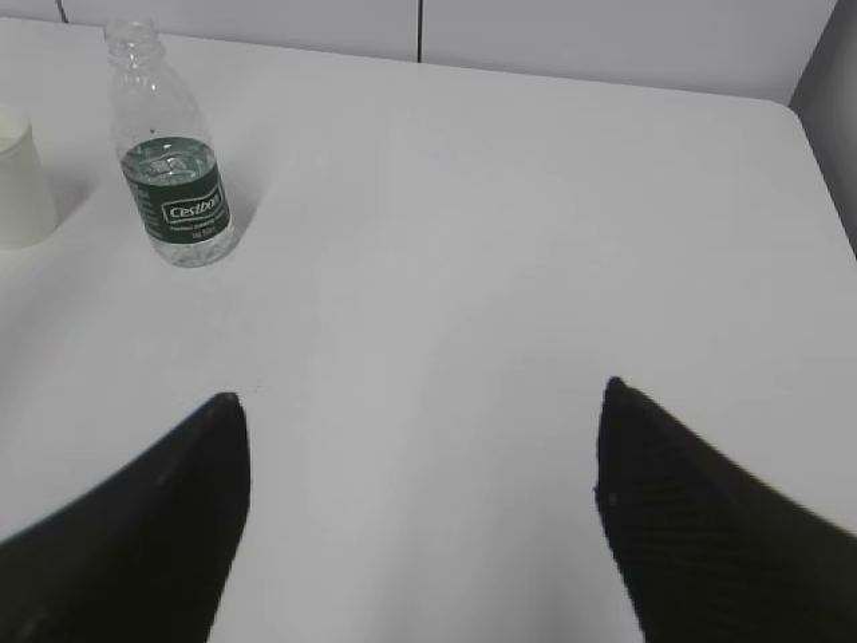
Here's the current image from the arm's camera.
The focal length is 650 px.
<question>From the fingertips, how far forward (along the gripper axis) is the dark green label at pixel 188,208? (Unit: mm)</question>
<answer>344 millimetres</answer>
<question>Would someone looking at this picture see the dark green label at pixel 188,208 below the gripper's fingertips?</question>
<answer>no</answer>
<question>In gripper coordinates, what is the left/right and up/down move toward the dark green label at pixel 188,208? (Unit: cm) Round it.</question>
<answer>16 centimetres left, 6 centimetres down</answer>
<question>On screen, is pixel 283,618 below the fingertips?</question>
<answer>yes</answer>
